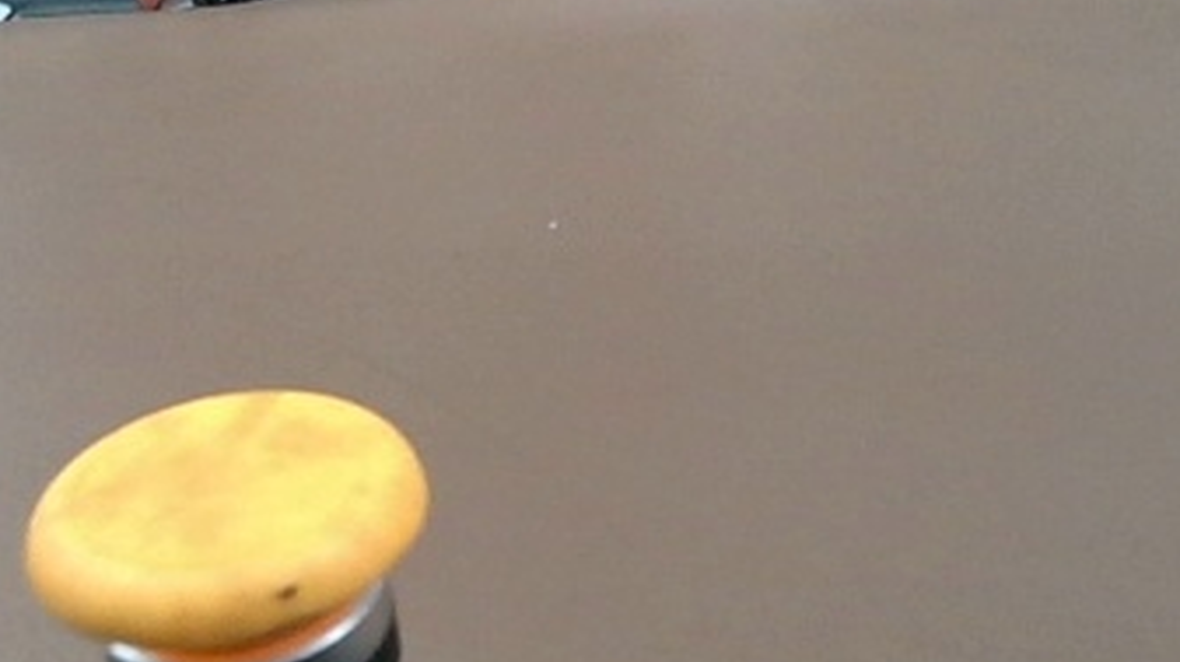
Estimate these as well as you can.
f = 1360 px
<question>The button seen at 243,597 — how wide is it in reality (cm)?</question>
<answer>Roughly 3.7 centimeters.</answer>
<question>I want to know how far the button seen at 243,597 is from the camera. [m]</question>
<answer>0.116 meters, roughly.</answer>
